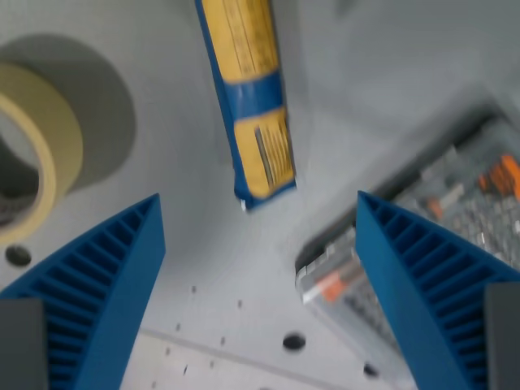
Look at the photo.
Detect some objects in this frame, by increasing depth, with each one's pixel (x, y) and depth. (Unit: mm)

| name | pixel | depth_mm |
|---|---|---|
| blue and yellow packet | [239, 35] | 258 |
| masking tape roll | [50, 126] | 272 |
| clear plastic box | [466, 185] | 312 |

